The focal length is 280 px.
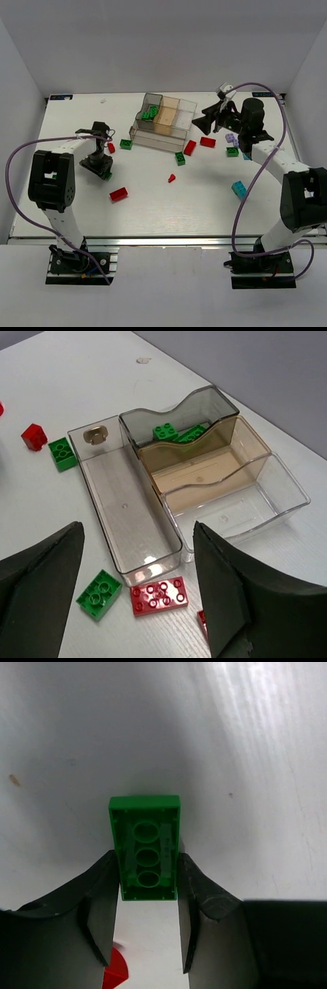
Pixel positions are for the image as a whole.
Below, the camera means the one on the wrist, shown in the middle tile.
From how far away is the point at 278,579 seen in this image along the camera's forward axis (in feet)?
0.259

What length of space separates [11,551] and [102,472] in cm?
17.3

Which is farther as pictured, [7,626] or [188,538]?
[188,538]

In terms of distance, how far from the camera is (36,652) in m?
0.088

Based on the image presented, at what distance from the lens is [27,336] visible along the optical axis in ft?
2.286

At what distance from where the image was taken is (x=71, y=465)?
444mm

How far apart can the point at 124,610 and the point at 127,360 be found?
50.7 cm

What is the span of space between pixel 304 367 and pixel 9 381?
1.819 ft

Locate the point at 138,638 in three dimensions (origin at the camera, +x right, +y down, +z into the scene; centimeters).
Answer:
(-2.9, 16.3, 31.6)

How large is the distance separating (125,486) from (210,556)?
1.081ft

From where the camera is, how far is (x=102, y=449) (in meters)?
0.455

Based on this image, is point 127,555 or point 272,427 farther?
point 272,427

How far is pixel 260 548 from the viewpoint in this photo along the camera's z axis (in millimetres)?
372

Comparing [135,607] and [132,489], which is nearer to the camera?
[135,607]

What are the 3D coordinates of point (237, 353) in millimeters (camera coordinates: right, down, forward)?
(121, -232, 470)

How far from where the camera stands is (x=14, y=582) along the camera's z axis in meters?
0.074

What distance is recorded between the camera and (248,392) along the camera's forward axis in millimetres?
495

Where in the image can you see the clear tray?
(124, 501)
